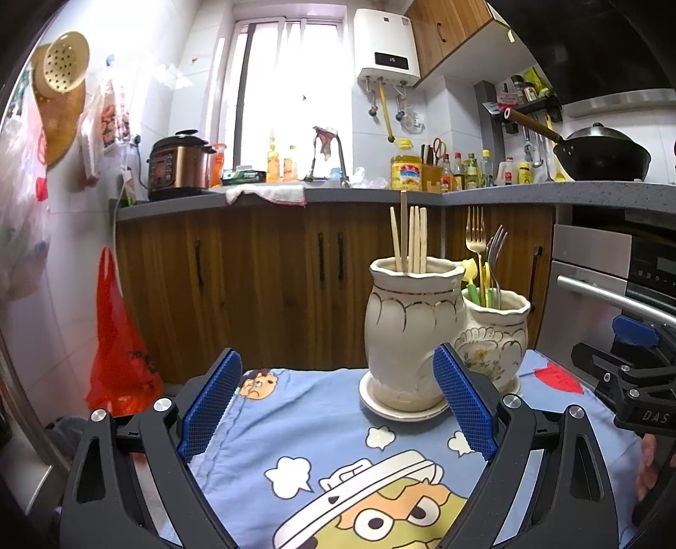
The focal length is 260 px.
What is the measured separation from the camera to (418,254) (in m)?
0.250

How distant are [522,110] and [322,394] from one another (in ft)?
4.361

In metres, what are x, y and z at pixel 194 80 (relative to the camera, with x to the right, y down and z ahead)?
(-0.772, -1.066, 0.930)

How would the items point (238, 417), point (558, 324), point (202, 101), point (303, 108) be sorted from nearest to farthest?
1. point (238, 417)
2. point (558, 324)
3. point (202, 101)
4. point (303, 108)

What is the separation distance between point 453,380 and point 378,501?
136 mm

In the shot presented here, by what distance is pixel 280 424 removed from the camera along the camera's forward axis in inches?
8.65

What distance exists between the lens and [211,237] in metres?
0.749

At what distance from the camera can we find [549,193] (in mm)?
372

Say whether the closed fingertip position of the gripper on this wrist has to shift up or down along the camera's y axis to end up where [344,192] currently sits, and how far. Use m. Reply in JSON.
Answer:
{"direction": "up", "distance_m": 0.298}

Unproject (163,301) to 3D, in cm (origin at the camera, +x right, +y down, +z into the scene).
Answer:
(-60.9, 7.7, 76.0)

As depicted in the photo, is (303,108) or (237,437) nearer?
(237,437)

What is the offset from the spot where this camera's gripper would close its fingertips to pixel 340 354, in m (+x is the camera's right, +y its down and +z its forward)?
(0.008, 0.238, 0.782)

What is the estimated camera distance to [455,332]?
0.636 feet

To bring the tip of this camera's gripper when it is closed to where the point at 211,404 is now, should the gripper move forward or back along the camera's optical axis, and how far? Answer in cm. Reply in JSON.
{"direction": "back", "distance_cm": 5.1}

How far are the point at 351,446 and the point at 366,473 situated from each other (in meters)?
0.034

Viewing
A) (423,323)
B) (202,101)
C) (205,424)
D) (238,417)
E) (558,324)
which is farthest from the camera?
(202,101)

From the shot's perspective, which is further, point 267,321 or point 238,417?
point 267,321

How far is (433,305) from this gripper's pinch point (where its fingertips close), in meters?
0.094

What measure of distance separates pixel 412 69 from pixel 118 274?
1.721 meters

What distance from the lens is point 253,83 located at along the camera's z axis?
1.231m

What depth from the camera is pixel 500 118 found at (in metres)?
0.934

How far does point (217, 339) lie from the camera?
0.824 meters

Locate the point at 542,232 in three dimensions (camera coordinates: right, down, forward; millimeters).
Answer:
(444, -101, 433)

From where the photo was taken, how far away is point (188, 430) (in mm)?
60

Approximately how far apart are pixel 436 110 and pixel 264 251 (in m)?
1.235

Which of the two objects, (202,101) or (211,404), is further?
(202,101)

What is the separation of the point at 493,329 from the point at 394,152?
4.384ft
